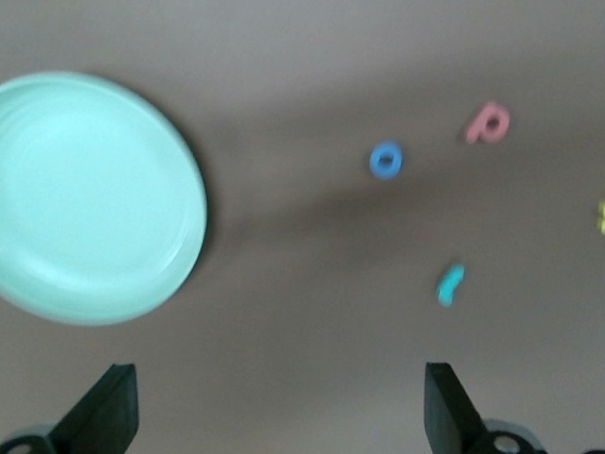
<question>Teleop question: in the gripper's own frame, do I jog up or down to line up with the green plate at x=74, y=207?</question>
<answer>up</answer>
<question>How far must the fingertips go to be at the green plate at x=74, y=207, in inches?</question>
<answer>11.4</answer>
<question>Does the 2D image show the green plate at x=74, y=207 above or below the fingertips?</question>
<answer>above</answer>
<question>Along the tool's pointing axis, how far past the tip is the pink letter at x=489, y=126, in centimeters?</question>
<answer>22.2</answer>
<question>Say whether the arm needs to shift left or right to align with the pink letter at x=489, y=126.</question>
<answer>right</answer>
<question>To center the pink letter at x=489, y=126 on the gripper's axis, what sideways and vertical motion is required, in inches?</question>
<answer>5.8 to the right, 3.6 up</answer>
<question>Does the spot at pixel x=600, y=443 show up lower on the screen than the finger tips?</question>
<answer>yes</answer>
